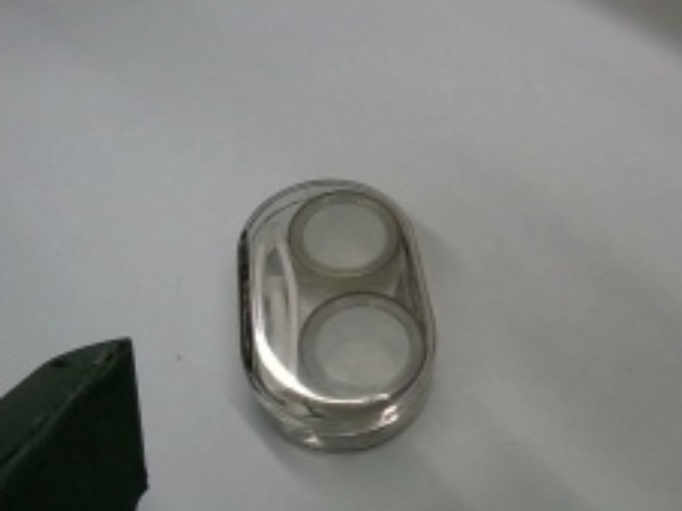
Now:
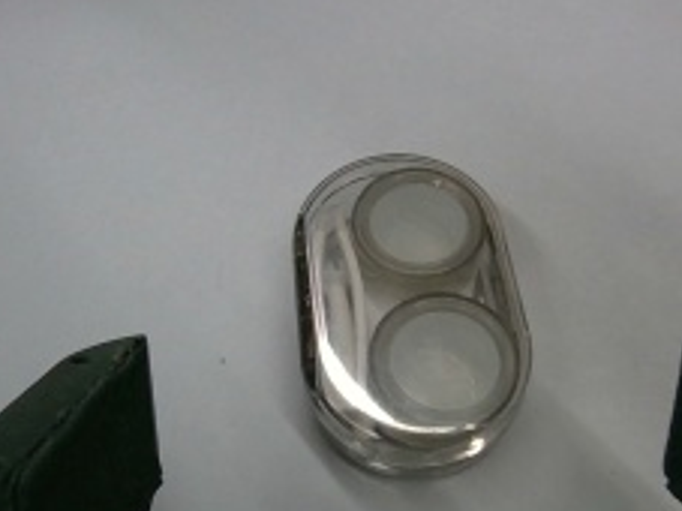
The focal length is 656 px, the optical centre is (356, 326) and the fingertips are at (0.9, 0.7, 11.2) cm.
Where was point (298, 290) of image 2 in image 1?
[240, 292]
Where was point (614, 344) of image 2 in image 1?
[516, 335]
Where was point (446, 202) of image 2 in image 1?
[368, 218]
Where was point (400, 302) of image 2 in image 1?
[326, 300]
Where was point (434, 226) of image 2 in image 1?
[357, 238]
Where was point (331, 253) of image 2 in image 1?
[271, 263]
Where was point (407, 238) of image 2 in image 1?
[334, 248]
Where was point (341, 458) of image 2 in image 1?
[280, 437]
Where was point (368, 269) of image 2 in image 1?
[301, 274]
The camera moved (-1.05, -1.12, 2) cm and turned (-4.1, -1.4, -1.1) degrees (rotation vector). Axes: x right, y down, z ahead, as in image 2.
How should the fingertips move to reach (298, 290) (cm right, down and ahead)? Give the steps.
Match in image 1: (240, 292)
Lens distortion: small
Without the rotation = (240, 292) rotated by (4.1, 1.4, 1.1) degrees = (257, 243)
Disparity in y = 243 - 290 = -47 px
Pixels from centre = 243 - 326 = -83 px
Depth = (focal length · move down - pixels from centre · move ahead) / disparity = (656 · (-1.12) - (-83) · 2) / (-47) = (-734.72 - (-166)) / (-47) = -568.72 / (-47) = 12.1 cm
Right of the camera = (x - centre x) · depth / focal length = (298 - 356) · 12.1 / 656 = -1.1 cm
Down from the camera = (y - centre y) · depth / focal length = (290 - 326) · 12.1 / 656 = -0.7 cm
Offset = (right, down, depth) - fingertips = (-1.1, -0.7, 12.1) - (0.9, 0.7, 11.2) = (-2.0, -1.4, 0.9) cm
Would the fingertips close on that exact spot? maybe
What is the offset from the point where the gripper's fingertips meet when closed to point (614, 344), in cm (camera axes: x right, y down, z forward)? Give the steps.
Match in image 1: (516, 335)
Lens distortion: small
Without the rotation = (516, 335) rotated by (4.1, 1.4, 1.1) degrees = (534, 291)
Disparity in x = 534 - 614 = -80 px
Pixels from centre = 534 - 356 = 178 px
Depth = (focal length · move right - pixels from centre · move ahead) / disparity = (656 · (-1.05) - 178 · 2) / (-80) = (-688.8 - 356) / (-80) = -1044.8 / (-80) = 13.1 cm
Right of the camera = (x - centre x) · depth / focal length = (614 - 356) · 13.1 / 656 = 5.2 cm
Down from the camera = (y - centre y) · depth / focal length = (344 - 326) · 13.1 / 656 = 0.4 cm
Offset = (right, down, depth) - fingertips = (5.2, 0.4, 13.1) - (0.9, 0.7, 11.2) = (4.3, -0.3, 1.9) cm
Would the fingertips close on that exact spot? no
